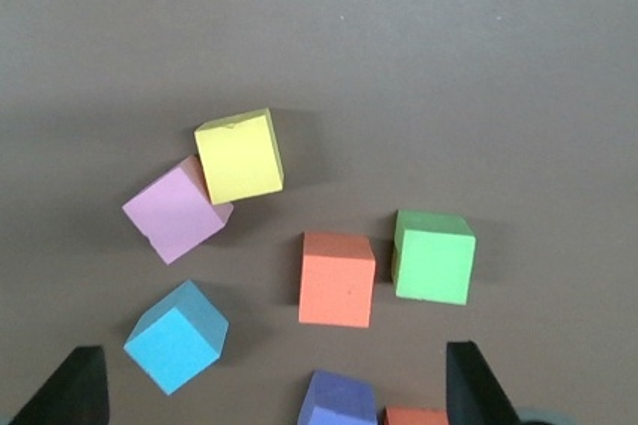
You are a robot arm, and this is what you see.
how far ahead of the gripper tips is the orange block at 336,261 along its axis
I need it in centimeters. I'd say 30.7 cm.
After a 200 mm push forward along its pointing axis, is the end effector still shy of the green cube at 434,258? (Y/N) Y
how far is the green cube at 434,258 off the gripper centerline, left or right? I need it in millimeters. 112 mm to the right, approximately.
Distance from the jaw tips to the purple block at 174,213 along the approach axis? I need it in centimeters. About 30.4 cm along the axis.
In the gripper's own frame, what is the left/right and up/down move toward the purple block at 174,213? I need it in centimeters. In the gripper's own frame, pointing the fingers straight at the purple block at 174,213 calls for a shift of 10.1 cm to the left and 3.5 cm down.
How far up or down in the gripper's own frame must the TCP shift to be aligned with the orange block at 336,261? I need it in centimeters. In the gripper frame, the vertical correction needed to align with the orange block at 336,261 is 7.6 cm down.
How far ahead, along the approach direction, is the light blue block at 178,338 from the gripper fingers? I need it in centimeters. Close to 30.7 cm.
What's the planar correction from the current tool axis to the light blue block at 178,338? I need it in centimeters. Move 10.2 cm to the left and 14.4 cm down.
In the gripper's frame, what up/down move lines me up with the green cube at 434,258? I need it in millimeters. For the arm to point straight at the green cube at 434,258, its up/down shift in the gripper frame is 75 mm down.
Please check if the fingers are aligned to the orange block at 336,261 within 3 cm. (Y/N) N
